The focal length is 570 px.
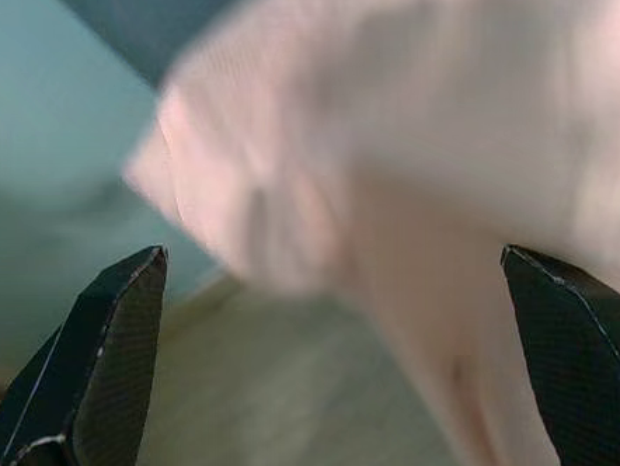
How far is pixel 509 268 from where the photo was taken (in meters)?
0.109

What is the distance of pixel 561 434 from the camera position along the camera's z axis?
3.59 inches

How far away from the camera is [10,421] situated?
68 mm

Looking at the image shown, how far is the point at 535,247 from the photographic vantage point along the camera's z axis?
10.2cm

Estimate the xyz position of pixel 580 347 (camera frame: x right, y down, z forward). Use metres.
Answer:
(0.040, 0.017, 0.087)

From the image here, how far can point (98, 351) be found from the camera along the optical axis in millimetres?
77

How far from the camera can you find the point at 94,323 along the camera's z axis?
0.081m

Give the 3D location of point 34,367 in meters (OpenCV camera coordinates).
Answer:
(-0.036, 0.018, 0.075)

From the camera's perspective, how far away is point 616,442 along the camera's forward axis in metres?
0.077

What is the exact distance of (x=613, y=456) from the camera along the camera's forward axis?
0.254 ft

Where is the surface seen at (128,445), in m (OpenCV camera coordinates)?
(-0.027, 0.031, 0.084)

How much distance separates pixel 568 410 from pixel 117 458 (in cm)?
6.6

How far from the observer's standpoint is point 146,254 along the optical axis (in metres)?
0.107
